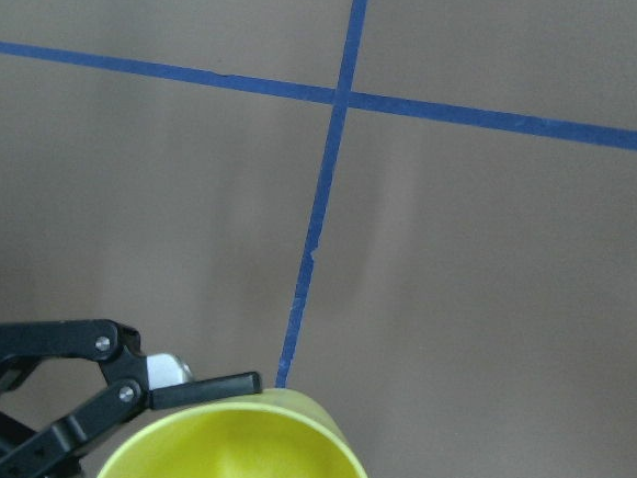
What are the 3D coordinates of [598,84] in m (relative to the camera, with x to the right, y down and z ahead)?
(0.149, -0.082, 0.271)

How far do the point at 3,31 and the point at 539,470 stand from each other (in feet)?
1.764

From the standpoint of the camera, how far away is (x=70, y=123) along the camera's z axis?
0.419m

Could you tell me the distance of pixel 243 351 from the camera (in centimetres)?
36.6

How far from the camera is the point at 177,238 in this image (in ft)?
1.256

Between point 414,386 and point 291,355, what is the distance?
0.087 metres

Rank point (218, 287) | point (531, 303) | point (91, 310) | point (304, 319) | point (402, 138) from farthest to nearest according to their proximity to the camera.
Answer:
point (91, 310) > point (218, 287) > point (304, 319) > point (402, 138) > point (531, 303)

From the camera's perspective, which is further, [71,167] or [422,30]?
[71,167]

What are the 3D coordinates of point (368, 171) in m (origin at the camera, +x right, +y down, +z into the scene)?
(0.032, -0.043, 0.322)

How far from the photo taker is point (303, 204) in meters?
0.341

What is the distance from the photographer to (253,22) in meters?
0.348

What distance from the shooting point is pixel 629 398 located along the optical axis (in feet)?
0.897

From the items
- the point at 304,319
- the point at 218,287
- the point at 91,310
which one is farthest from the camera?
the point at 91,310

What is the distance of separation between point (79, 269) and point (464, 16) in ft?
1.146

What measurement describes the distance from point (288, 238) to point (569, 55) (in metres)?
0.199

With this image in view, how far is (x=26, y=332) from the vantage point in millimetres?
184

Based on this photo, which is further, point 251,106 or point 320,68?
point 251,106

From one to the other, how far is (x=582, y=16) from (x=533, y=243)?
125 mm

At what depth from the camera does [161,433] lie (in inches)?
7.06

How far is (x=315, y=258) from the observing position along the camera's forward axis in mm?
340

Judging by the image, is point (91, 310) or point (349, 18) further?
point (91, 310)

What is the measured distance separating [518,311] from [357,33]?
19.6 cm

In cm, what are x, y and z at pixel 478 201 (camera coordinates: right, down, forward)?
(9.4, -2.2, 29.8)
